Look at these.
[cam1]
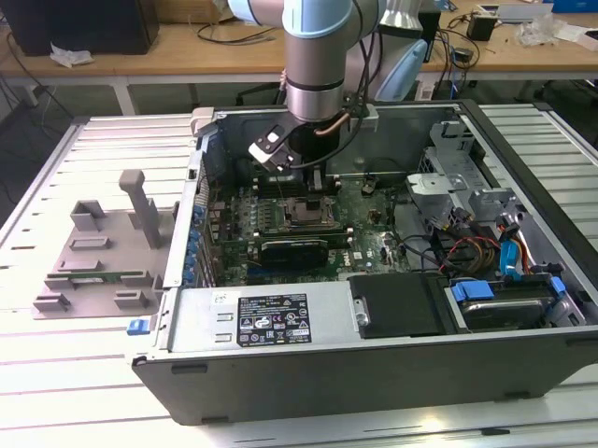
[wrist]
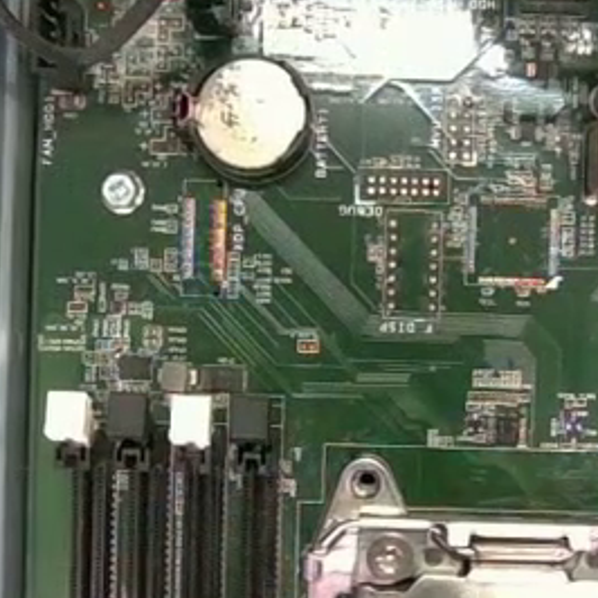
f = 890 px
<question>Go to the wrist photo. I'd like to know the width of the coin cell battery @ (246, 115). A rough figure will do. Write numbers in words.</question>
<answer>two centimetres</answer>
